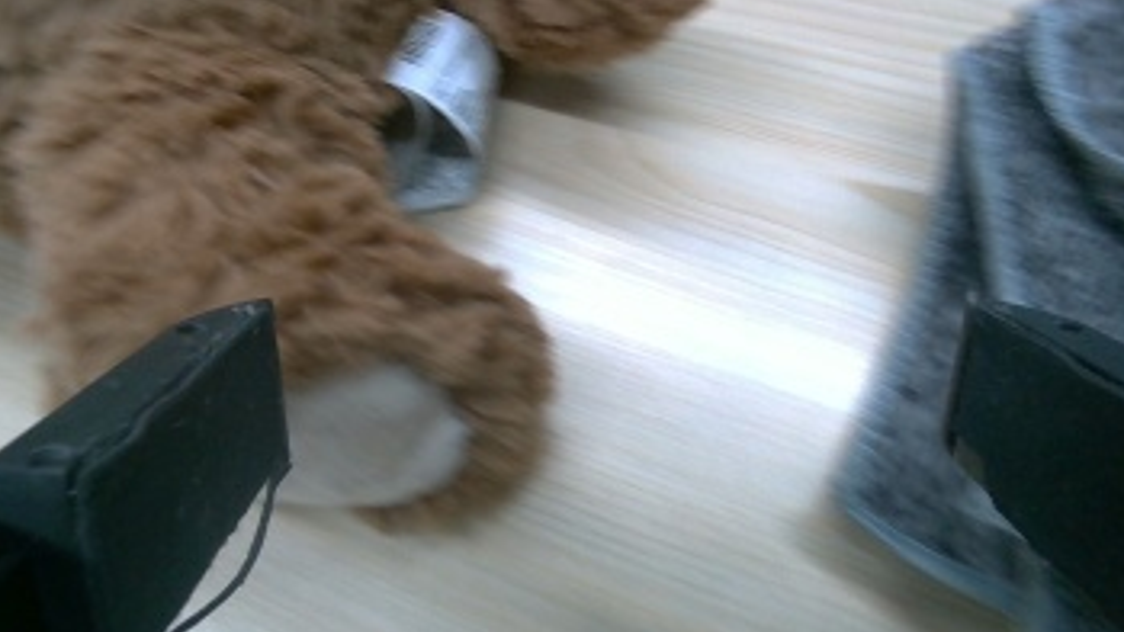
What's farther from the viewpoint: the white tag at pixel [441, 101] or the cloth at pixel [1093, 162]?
the white tag
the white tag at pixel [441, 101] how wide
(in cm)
2.5 centimetres
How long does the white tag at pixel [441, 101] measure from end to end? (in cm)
5.5 centimetres
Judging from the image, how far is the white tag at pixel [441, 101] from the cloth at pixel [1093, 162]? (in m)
0.144 metres
